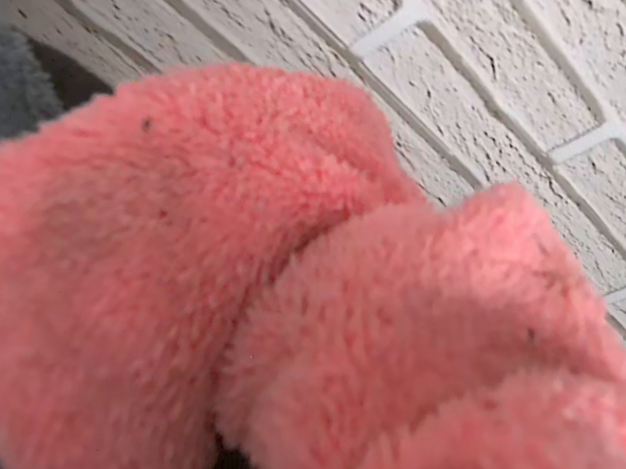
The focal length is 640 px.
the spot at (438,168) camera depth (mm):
435
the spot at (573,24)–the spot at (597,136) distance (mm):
87
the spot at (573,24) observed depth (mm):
340
